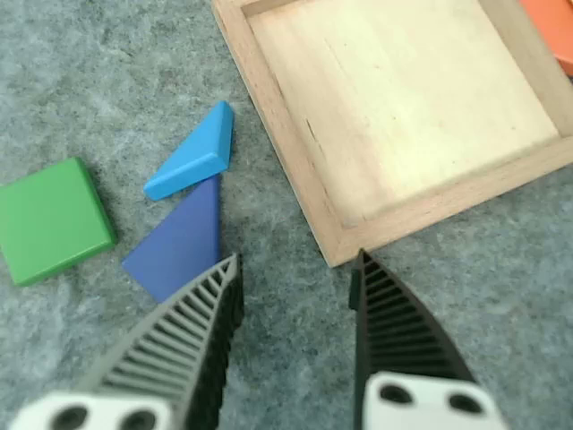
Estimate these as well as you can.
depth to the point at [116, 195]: 16 cm
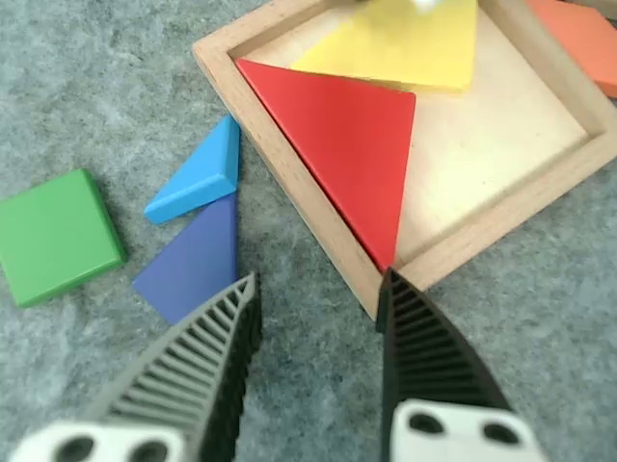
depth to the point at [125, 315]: 15 cm
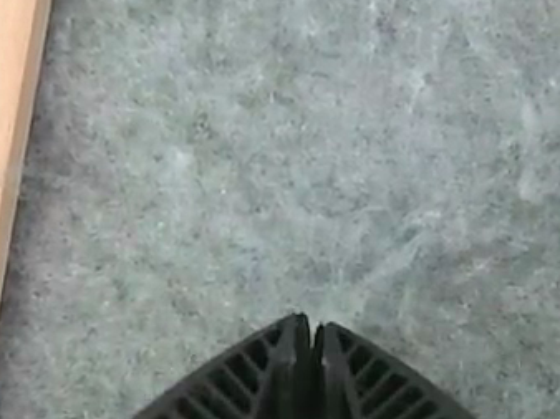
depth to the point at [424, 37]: 18 cm
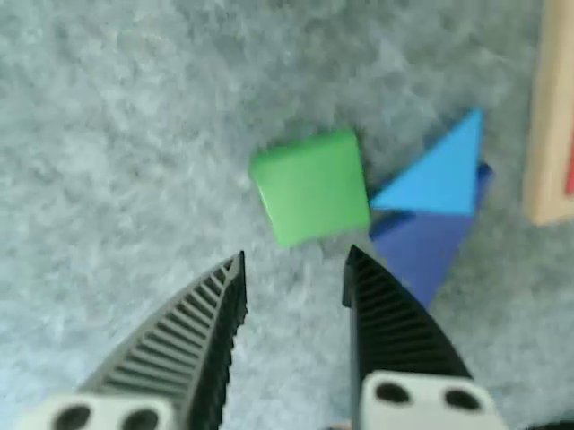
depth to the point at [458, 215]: 15 cm
